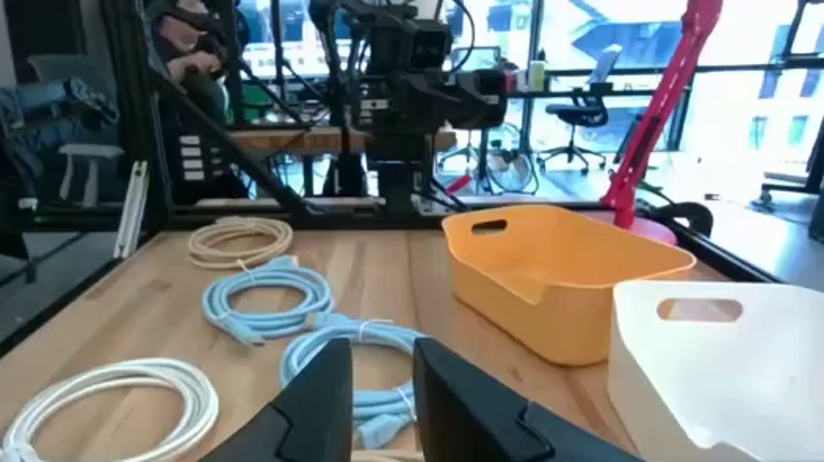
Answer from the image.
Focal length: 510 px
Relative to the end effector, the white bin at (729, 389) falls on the right.
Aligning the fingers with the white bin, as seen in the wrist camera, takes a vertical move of 14.6 centimeters down.
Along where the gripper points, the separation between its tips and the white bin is 21.7 centimeters.
